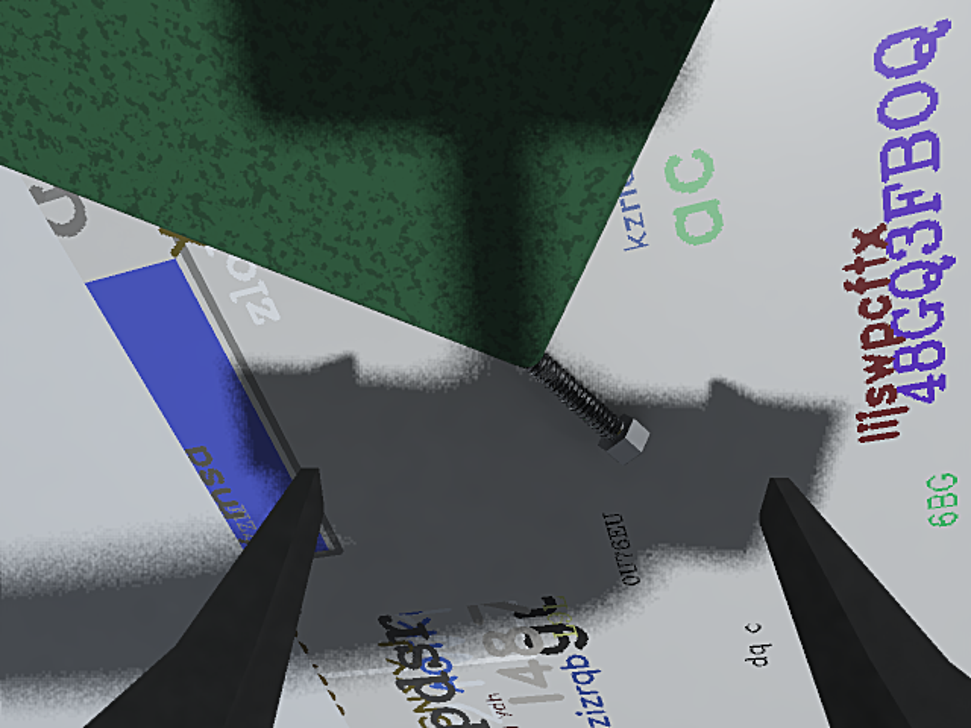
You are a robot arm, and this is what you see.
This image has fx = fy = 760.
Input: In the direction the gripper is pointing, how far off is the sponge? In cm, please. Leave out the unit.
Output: 1.9
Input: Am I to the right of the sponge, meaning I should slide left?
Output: yes
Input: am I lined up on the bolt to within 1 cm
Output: no
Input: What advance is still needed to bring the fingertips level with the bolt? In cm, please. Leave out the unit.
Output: 3.5
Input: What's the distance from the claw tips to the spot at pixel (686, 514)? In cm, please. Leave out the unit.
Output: 6.8
